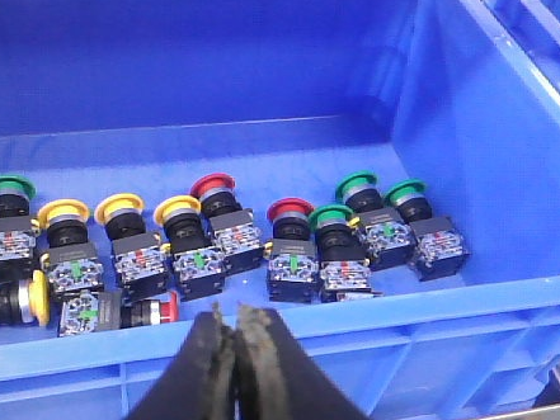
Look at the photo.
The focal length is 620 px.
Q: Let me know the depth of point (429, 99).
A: ~52.6 cm.
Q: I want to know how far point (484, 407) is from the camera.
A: ~41.0 cm.
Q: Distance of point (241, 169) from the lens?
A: ~54.9 cm.
